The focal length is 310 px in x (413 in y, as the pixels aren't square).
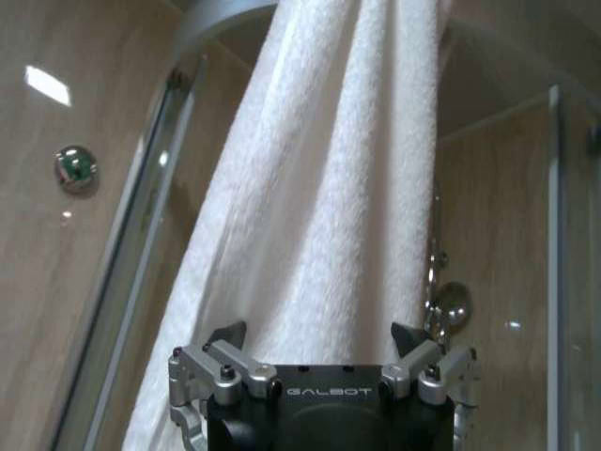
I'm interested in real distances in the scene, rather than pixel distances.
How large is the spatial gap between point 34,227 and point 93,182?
0.411 ft

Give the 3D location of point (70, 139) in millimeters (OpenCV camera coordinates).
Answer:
(-511, -147, 661)

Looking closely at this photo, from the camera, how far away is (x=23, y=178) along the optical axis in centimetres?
61.8

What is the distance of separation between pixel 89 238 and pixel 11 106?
0.238 m

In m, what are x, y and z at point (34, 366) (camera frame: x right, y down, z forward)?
(-0.534, 0.203, 0.598)

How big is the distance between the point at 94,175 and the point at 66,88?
15.0 centimetres

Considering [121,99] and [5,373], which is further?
[121,99]

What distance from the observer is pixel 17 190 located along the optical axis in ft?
2.002

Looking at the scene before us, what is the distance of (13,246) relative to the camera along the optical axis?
1.977ft

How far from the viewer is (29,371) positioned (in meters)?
0.594

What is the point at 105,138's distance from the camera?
0.693 m

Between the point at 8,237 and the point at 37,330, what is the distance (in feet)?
0.487

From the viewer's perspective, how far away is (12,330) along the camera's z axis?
59.0 cm

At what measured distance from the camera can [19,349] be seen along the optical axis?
59.1cm

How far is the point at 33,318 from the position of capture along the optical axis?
60.6 cm
